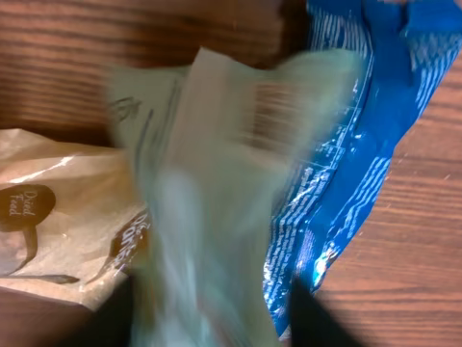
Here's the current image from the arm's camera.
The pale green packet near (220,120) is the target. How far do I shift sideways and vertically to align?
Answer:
right: 0.5 centimetres and up: 4.2 centimetres
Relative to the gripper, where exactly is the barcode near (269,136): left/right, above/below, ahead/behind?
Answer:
right: 2.2 centimetres, up: 3.7 centimetres and forward: 3.0 centimetres
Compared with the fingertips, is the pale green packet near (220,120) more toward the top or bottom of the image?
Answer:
top
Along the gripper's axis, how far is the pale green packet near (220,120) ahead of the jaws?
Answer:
3.1 centimetres
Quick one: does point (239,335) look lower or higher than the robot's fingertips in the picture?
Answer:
lower
